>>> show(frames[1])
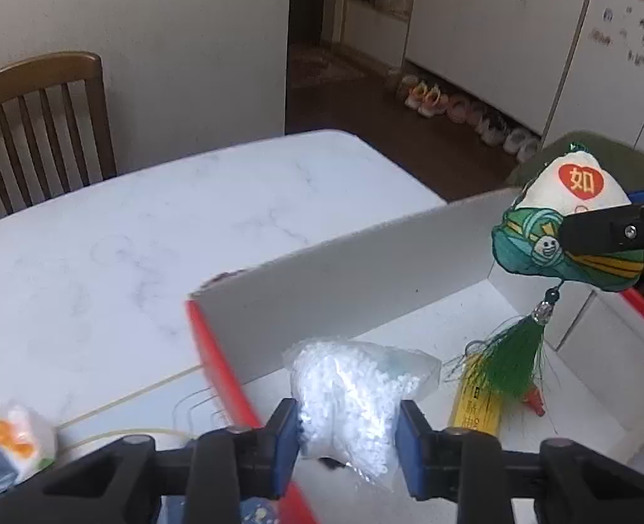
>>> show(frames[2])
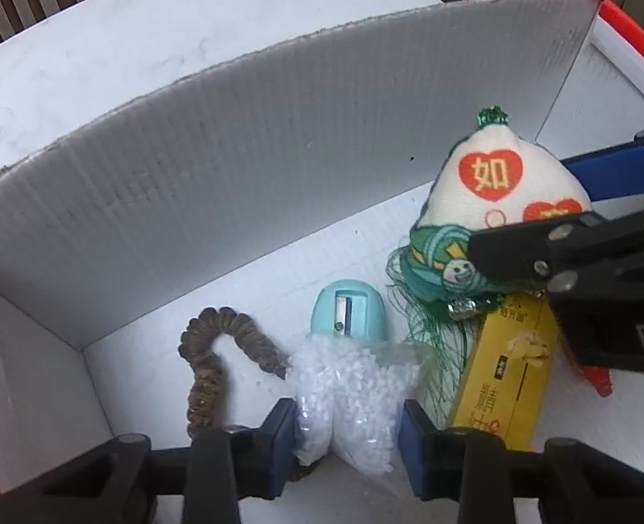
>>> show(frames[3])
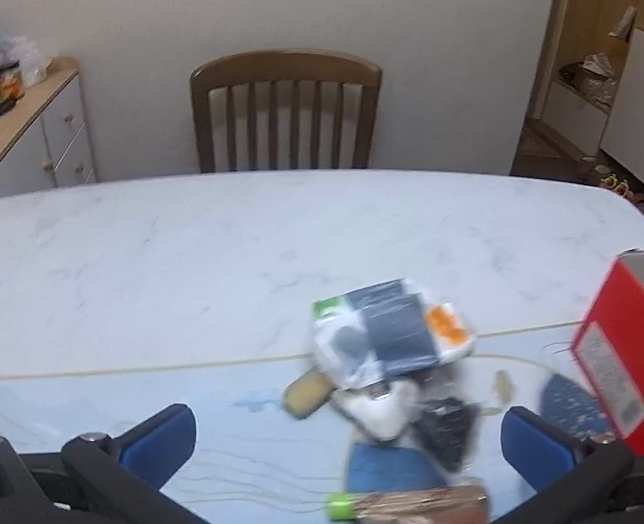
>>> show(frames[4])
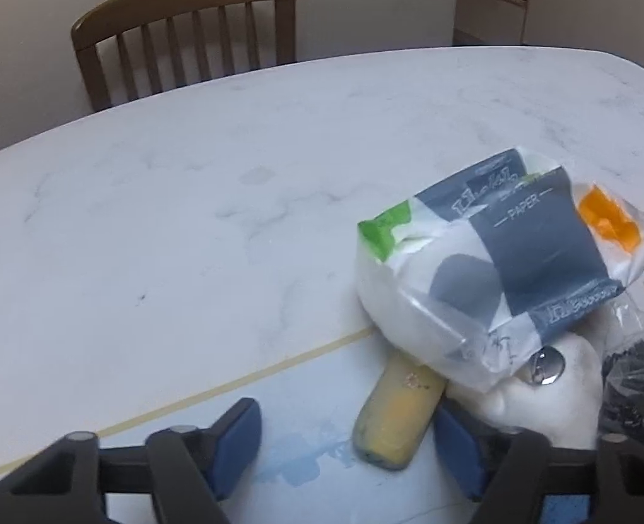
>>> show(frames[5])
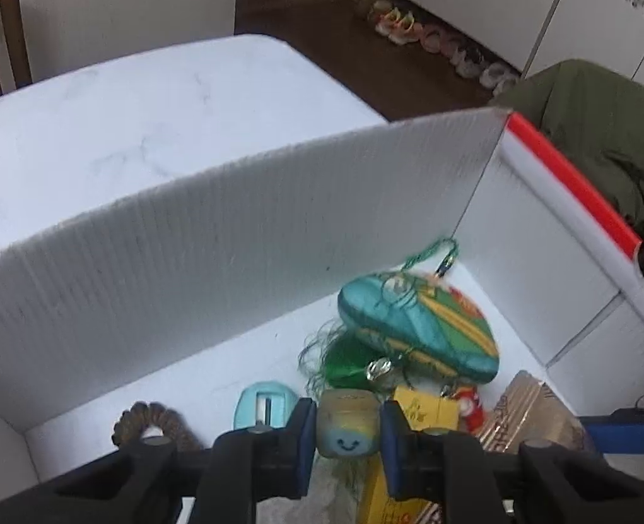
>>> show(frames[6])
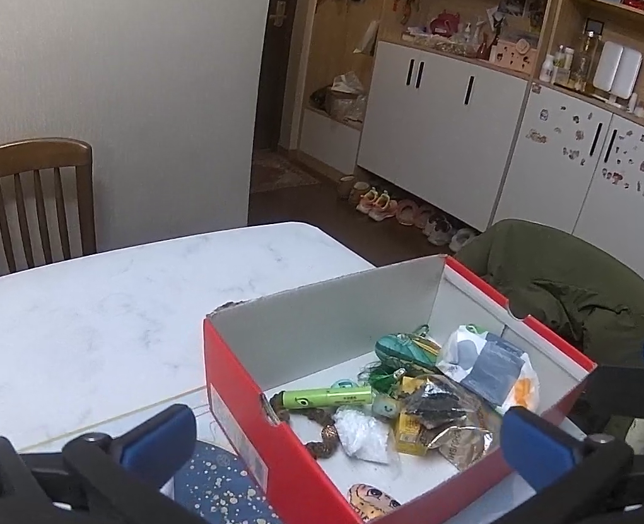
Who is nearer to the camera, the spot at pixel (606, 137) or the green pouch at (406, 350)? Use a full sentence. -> Looking at the spot at pixel (606, 137) and the green pouch at (406, 350), what sits nearer the lens is the green pouch at (406, 350).
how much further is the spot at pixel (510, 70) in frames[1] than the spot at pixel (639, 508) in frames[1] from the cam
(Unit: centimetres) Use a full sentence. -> Depth-wise, the spot at pixel (510, 70) in frames[1] exceeds the spot at pixel (639, 508) in frames[1] by 187.7 cm.
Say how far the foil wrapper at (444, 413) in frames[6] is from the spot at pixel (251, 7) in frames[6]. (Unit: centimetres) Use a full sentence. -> The 3D distance between the foil wrapper at (444, 413) in frames[6] and the spot at pixel (251, 7) in frames[6] comes to 124.9 cm.
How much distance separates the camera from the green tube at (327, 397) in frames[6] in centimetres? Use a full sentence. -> By my estimate, the green tube at (327, 397) in frames[6] is 40.5 cm from the camera.
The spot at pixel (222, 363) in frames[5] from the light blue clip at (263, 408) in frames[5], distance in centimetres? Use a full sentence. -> The light blue clip at (263, 408) in frames[5] lies at a distance from the spot at pixel (222, 363) in frames[5] of about 4.1 cm.
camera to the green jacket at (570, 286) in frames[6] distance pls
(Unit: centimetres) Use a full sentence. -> In camera coordinates, the green jacket at (570, 286) in frames[6] has a depth of 78.8 cm.
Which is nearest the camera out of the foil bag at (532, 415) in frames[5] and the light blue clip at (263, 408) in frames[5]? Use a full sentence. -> In the depth comparison of the foil bag at (532, 415) in frames[5] and the light blue clip at (263, 408) in frames[5], the closer one is the foil bag.
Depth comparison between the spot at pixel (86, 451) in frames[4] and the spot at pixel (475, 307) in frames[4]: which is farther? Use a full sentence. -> Of the pair the spot at pixel (86, 451) in frames[4] and the spot at pixel (475, 307) in frames[4], the one farther out is the spot at pixel (475, 307) in frames[4].
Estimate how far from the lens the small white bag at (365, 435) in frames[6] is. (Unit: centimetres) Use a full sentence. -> The camera depth at the small white bag at (365, 435) in frames[6] is 38.1 cm.
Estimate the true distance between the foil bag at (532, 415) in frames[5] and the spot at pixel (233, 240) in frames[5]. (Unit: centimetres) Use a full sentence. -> Going straight from the foil bag at (532, 415) in frames[5] to the spot at pixel (233, 240) in frames[5] covers 13.9 cm.
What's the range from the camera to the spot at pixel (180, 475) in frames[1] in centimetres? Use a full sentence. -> The camera sees the spot at pixel (180, 475) in frames[1] at a depth of 9.2 cm.
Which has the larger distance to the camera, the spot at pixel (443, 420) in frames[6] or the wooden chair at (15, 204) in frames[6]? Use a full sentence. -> Comparing the wooden chair at (15, 204) in frames[6] and the spot at pixel (443, 420) in frames[6], the more distant object is the wooden chair at (15, 204) in frames[6].
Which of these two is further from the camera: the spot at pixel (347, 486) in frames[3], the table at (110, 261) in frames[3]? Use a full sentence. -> Seen from the camera, of the spot at pixel (347, 486) in frames[3] and the table at (110, 261) in frames[3] the further one is the table at (110, 261) in frames[3].
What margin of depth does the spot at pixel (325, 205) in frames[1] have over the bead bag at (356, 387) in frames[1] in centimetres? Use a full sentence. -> The distance from the camera to the spot at pixel (325, 205) in frames[1] exceeds that to the bead bag at (356, 387) in frames[1] by 35.2 cm.
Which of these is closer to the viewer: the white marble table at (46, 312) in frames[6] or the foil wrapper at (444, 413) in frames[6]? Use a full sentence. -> Between the white marble table at (46, 312) in frames[6] and the foil wrapper at (444, 413) in frames[6], the one that comes first in depth is the foil wrapper.
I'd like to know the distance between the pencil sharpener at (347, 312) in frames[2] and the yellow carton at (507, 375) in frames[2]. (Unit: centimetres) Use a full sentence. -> The real-world distance between the pencil sharpener at (347, 312) in frames[2] and the yellow carton at (507, 375) in frames[2] is approximately 6.7 cm.
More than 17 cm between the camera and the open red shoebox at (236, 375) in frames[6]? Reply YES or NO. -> YES
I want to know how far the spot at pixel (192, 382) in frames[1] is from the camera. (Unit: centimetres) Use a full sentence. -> The camera is separated from the spot at pixel (192, 382) in frames[1] by 33.9 cm.
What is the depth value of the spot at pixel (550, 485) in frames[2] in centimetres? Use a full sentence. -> The photo places the spot at pixel (550, 485) in frames[2] at a depth of 7.6 cm.
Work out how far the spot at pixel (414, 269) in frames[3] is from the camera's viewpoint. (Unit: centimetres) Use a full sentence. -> From where the picture was taken, the spot at pixel (414, 269) in frames[3] is about 46.3 cm away.
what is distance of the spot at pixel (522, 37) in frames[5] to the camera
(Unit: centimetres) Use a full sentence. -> In camera coordinates, the spot at pixel (522, 37) in frames[5] has a depth of 165.7 cm.
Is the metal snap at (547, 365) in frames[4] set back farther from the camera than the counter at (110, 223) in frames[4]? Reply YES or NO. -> NO
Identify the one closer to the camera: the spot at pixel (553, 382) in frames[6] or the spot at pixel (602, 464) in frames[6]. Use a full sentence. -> In the comparison between the spot at pixel (553, 382) in frames[6] and the spot at pixel (602, 464) in frames[6], the closer to the camera is the spot at pixel (602, 464) in frames[6].
